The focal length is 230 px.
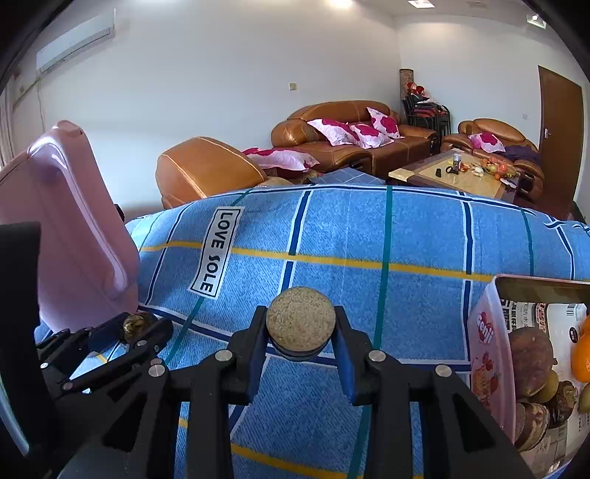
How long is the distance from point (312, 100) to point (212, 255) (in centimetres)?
266.9

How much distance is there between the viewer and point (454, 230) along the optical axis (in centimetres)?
16.1

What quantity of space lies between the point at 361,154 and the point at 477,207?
178.6 cm

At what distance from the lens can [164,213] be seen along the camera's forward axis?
0.284 meters

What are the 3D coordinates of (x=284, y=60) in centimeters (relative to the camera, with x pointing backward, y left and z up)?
(-175.7, 14.3, 206.5)

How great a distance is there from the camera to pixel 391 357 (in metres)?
0.073

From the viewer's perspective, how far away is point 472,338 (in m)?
0.121

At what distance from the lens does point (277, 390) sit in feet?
0.427

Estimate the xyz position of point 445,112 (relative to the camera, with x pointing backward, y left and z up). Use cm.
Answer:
(-249.7, -233.7, 223.3)

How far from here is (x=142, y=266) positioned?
23.8cm

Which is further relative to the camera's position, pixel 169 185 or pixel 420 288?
pixel 169 185

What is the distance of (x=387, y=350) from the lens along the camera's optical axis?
13.9 cm

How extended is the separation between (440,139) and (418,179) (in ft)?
8.135

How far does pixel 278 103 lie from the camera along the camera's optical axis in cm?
199.4

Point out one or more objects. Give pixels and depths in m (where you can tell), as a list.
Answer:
- brown leather sofa (332,147): 1.728 m
- printed fruit box (490,343)
- cluttered coffee table (424,177): 1.138 m

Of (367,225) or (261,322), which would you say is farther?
(367,225)

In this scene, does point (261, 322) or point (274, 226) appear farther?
point (274, 226)

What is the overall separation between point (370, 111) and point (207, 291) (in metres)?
2.997
